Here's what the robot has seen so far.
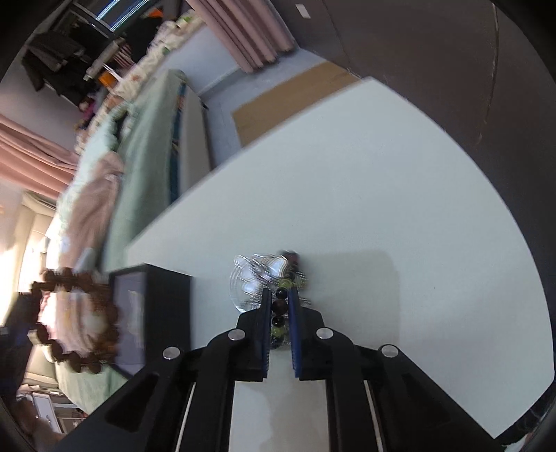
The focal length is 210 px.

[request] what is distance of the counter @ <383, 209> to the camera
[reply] The camera is 0.141m from the counter @ <383, 209>.
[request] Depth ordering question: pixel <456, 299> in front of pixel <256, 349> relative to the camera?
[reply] nope
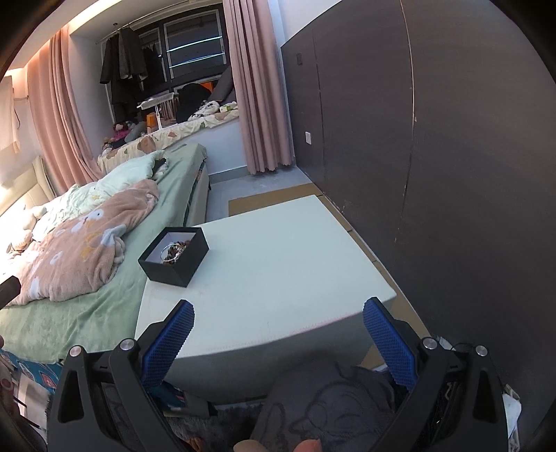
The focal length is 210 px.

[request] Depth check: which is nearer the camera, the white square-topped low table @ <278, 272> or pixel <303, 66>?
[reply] The closer one is the white square-topped low table @ <278, 272>.
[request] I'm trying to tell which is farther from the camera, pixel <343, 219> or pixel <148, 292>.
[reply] Looks like pixel <343, 219>.
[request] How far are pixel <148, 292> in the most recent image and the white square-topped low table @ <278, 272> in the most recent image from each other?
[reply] It's about 0.272m.
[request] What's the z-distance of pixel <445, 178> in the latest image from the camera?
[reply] Maybe 0.452m.
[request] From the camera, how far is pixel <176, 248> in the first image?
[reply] It's about 0.233m away.
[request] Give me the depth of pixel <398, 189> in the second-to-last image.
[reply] Approximately 0.138m.
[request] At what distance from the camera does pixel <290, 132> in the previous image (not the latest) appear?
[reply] I'd say 0.207m.
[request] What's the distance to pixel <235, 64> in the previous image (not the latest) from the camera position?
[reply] It's about 1.173m away.
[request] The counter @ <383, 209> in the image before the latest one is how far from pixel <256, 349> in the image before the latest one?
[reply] The distance is about 0.125m.
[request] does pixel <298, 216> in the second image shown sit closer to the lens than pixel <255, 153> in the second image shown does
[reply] yep
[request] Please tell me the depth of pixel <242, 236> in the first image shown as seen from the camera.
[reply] Close to 0.193m.
